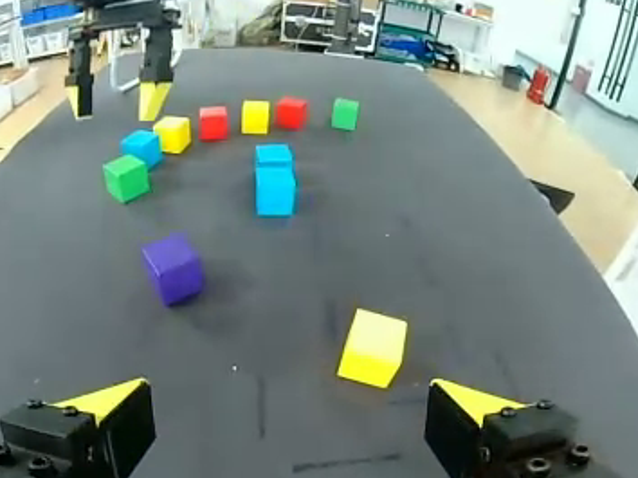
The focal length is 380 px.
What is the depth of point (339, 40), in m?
2.468
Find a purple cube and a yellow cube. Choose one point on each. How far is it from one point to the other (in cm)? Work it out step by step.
Purple cube: at (170, 257), depth ≈ 22.8 cm
Yellow cube: at (373, 347), depth ≈ 19.4 cm
Gap in the image plane ≈ 12.9 cm
Depth gap = 22.8 − 19.4 = 3.4 cm
Straight-line distance = √(gap in the image plane² + depth gap²) = √(12.9² + 3.4²) = 13.3 cm
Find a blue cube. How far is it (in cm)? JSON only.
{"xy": [141, 143], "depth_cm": 33.7}
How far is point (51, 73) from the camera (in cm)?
283.9
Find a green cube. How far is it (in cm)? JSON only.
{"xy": [125, 175], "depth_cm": 29.8}
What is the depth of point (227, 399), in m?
0.195
